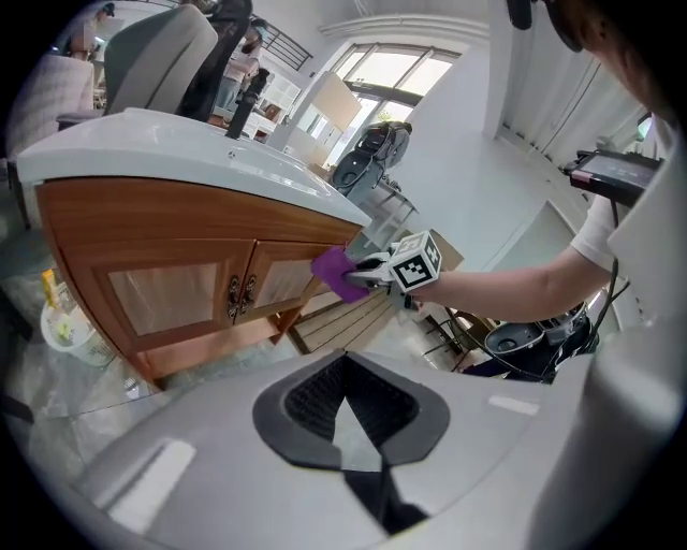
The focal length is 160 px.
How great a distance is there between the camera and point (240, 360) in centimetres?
65.9

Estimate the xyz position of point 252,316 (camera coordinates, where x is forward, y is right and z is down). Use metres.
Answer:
(0.428, -0.264, 0.128)

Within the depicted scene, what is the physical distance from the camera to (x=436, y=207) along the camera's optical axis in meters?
2.070

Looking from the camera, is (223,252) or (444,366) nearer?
(223,252)

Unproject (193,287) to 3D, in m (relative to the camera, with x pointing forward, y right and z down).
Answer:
(0.221, -0.259, 0.026)

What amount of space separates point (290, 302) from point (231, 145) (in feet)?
1.659

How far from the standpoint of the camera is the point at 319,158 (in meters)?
2.823

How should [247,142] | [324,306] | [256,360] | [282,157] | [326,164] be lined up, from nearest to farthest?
[247,142] → [282,157] → [256,360] → [324,306] → [326,164]

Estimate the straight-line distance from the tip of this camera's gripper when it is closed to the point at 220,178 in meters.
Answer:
0.230

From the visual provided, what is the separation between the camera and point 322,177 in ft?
7.347

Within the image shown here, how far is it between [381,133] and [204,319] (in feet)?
6.328

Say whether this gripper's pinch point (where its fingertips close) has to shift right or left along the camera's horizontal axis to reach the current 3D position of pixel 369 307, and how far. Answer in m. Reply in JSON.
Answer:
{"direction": "right", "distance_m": 0.244}

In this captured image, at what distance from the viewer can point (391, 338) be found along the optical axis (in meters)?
1.508

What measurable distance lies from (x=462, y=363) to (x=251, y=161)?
119.10 inches

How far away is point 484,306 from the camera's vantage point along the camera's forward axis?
0.233 m

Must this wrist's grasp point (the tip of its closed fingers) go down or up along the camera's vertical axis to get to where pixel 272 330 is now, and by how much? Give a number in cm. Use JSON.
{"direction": "down", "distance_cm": 23.1}

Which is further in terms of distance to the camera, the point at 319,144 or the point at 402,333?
the point at 319,144

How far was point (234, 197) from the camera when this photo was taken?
0.587 feet

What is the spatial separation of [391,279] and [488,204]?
8.337 feet

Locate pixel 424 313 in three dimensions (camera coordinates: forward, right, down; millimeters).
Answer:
(2122, 1153, 576)

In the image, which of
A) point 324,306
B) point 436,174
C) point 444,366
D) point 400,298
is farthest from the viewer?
point 436,174

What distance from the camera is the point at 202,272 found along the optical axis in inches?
8.57

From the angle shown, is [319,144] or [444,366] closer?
[444,366]

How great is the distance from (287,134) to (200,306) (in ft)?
10.065

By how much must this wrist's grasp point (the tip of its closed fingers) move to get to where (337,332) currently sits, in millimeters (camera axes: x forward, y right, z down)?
(929, -46, 346)

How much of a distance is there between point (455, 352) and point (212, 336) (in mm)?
2895

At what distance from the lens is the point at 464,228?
6.274 ft
